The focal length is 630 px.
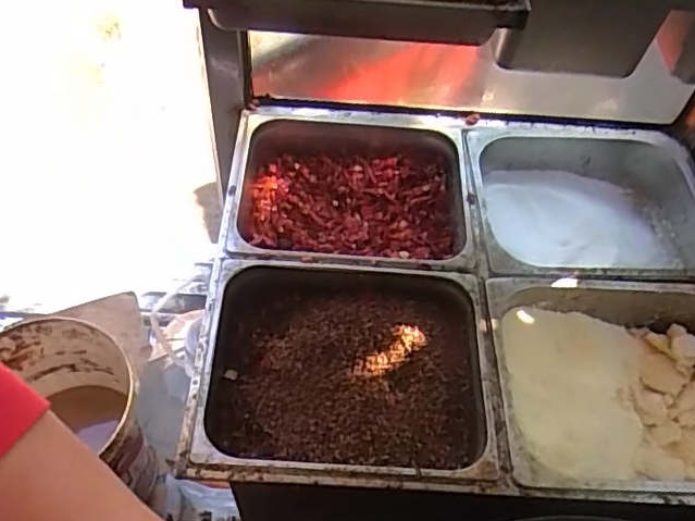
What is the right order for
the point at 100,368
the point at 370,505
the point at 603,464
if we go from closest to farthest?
1. the point at 370,505
2. the point at 603,464
3. the point at 100,368

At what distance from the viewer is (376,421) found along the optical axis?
0.69 meters

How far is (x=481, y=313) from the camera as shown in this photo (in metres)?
0.74

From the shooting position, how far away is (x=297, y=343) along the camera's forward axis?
72.9cm

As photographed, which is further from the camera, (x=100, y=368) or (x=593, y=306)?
(x=100, y=368)

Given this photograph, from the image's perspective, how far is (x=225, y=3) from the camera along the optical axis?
0.54 m

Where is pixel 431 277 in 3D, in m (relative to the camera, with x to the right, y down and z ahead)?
(0.100, 0.021, 0.759)

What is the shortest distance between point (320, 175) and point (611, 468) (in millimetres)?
533

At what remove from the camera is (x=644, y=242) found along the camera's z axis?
2.968 ft

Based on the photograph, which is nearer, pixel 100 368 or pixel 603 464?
pixel 603 464

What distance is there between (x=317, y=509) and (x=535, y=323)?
0.35m

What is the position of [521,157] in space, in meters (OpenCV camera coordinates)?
(0.253, -0.150, 0.925)

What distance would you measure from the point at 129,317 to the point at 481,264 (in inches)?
33.12

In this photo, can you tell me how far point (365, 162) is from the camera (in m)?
0.92

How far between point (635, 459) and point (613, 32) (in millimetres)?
461

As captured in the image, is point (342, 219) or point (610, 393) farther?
point (342, 219)

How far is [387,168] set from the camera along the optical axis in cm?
92.3

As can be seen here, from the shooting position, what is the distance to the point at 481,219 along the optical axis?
82.7cm

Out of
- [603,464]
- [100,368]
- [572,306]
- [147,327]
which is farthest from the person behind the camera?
[147,327]

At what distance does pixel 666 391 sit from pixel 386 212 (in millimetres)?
420

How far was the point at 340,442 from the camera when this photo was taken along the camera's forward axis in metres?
0.67

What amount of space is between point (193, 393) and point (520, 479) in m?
0.35

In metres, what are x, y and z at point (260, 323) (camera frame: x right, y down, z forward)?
(-0.103, 0.074, 0.742)
